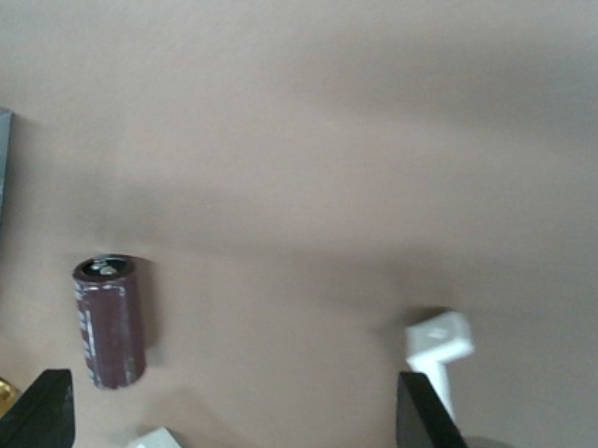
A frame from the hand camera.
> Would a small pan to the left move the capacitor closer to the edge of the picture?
no
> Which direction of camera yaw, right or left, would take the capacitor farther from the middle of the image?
right
